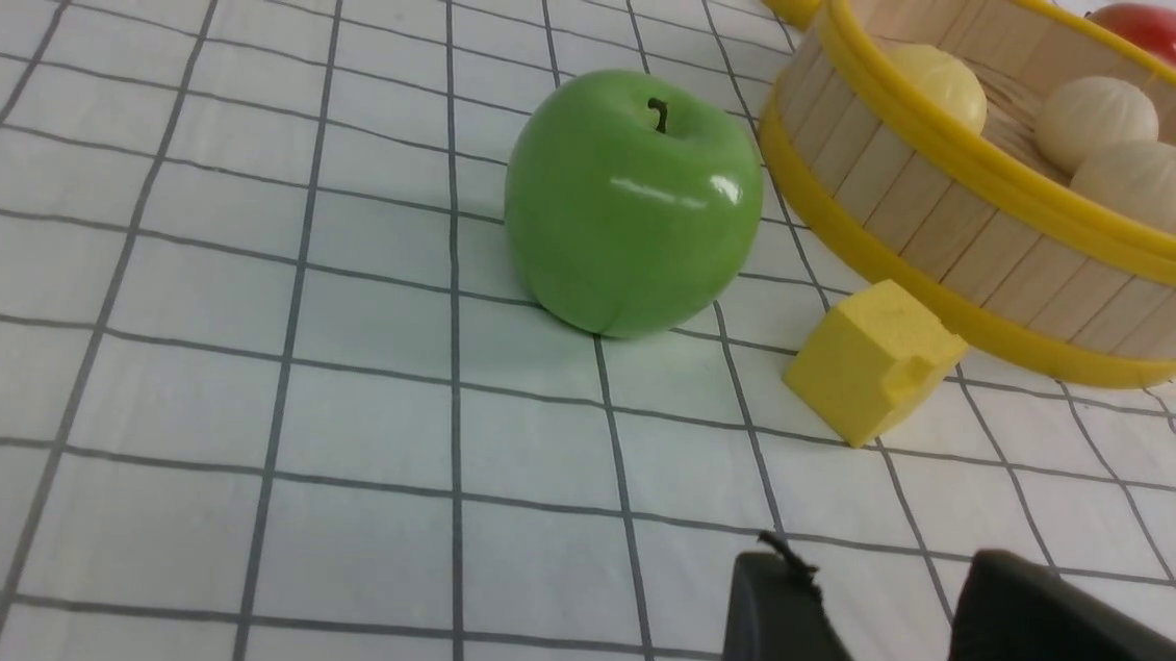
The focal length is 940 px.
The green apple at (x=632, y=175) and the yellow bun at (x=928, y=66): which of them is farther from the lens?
The yellow bun.
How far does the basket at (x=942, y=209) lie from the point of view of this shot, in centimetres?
34.4cm.
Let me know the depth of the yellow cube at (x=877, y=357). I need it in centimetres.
28.7cm.
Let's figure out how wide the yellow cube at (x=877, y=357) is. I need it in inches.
1.9in.
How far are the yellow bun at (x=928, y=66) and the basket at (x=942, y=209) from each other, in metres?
0.070m.
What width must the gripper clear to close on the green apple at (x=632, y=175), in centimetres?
7.7cm.
